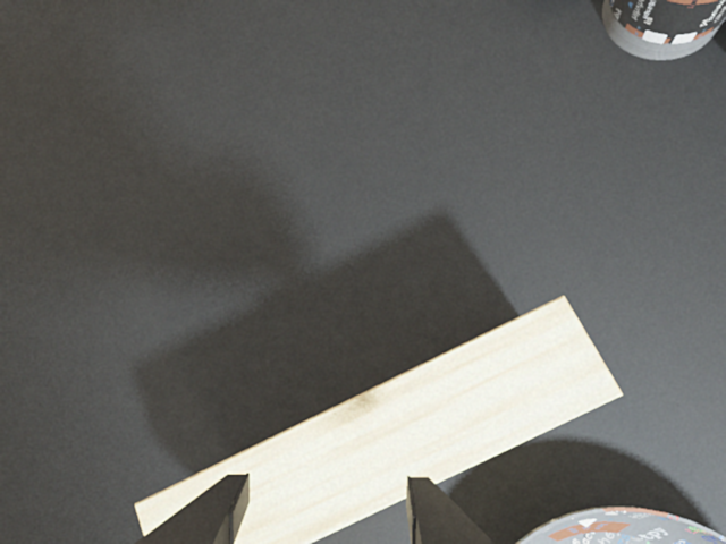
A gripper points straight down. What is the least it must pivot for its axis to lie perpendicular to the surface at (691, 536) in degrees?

67

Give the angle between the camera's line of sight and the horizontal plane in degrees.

73

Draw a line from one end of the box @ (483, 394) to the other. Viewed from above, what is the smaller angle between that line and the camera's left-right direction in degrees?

25

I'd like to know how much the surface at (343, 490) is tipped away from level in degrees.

0

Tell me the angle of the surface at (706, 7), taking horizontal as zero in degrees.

90

